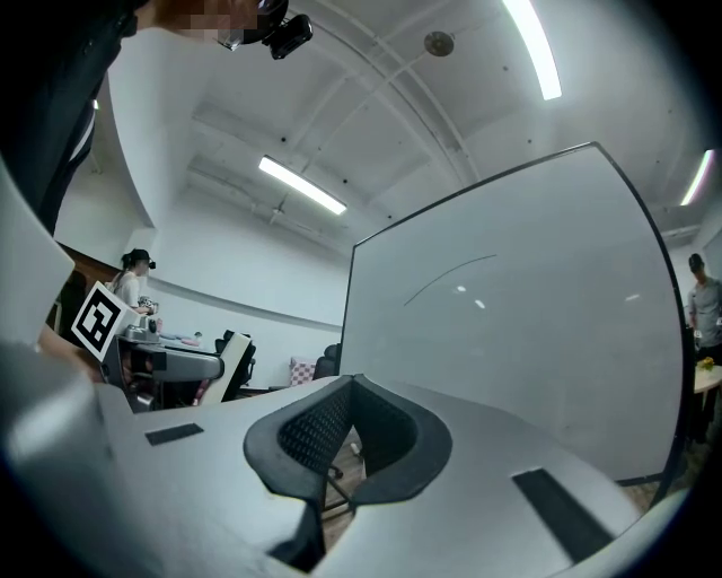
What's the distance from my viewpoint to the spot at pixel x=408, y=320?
23in
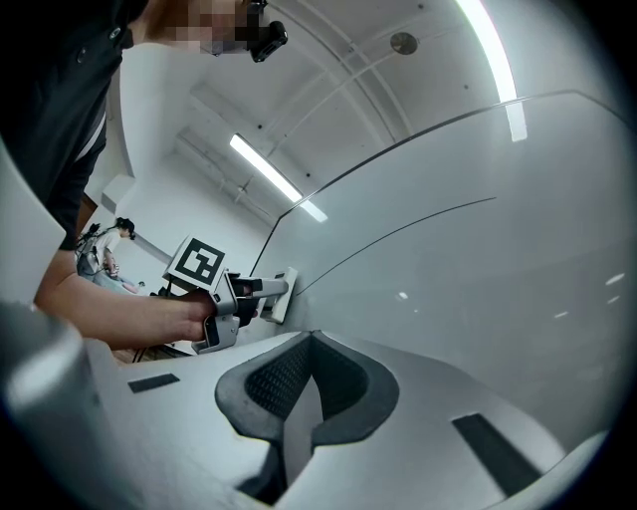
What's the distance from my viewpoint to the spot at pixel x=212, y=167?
87in
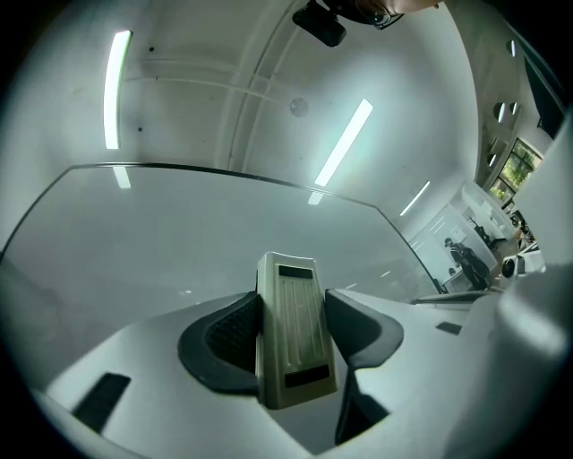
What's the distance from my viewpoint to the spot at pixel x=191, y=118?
50in
